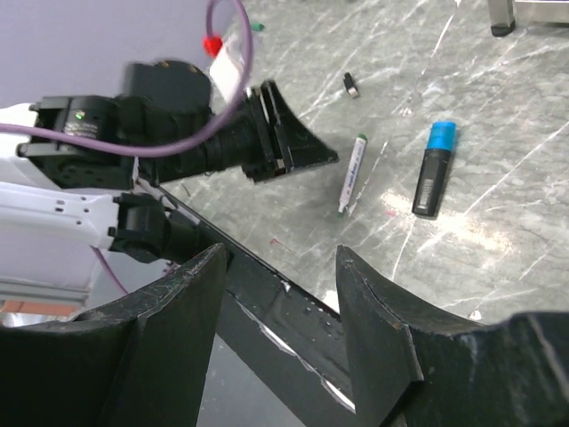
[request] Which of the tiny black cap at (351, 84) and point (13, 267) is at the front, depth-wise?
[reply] The tiny black cap at (351, 84)
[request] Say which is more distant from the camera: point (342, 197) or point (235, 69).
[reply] Point (342, 197)
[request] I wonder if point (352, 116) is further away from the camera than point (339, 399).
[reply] Yes
